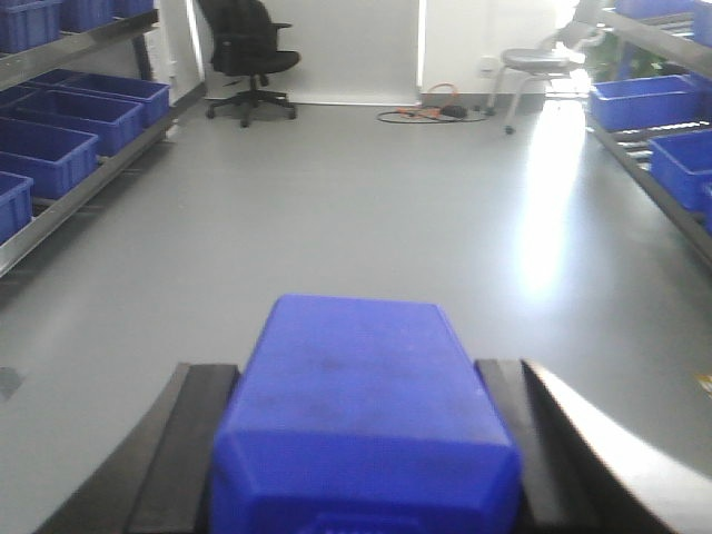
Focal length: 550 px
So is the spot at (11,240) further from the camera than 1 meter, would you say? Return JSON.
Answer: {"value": true}
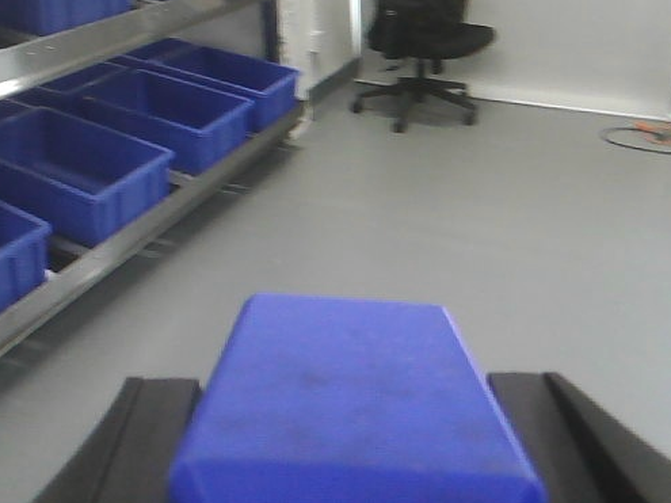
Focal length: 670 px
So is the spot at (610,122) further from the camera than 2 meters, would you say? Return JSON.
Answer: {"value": true}
